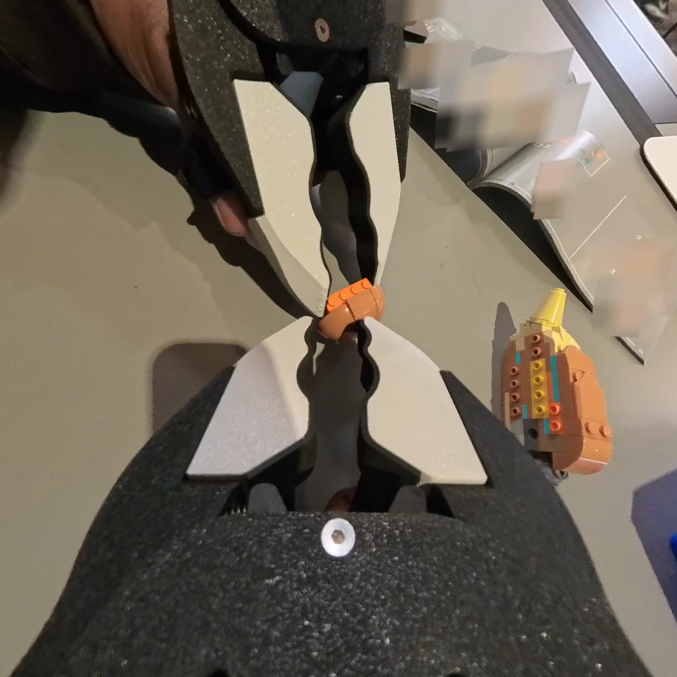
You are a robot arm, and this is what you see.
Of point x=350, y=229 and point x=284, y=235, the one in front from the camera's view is point x=284, y=235.
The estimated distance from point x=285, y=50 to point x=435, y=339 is 6.0 inches.
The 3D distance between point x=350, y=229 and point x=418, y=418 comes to 5.8 inches.
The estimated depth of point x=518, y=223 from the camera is 8.9 inches.
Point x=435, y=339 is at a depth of 7.1 inches.
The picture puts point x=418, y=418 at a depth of 3.1 inches.
